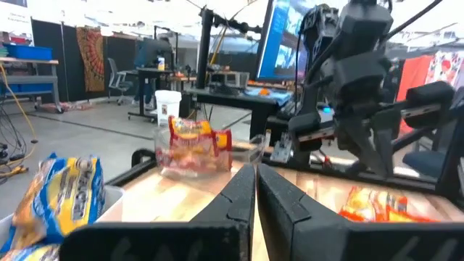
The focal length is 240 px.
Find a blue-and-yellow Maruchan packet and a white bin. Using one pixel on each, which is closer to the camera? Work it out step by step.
Blue-and-yellow Maruchan packet: pixel (61, 204), depth ~ 29.4 cm
White bin: pixel (168, 97), depth ~ 413.9 cm
Comparison: 29.4 < 413.9
Closer to the camera: blue-and-yellow Maruchan packet
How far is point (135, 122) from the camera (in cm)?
437.4
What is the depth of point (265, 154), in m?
0.738
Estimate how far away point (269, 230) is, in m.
0.081
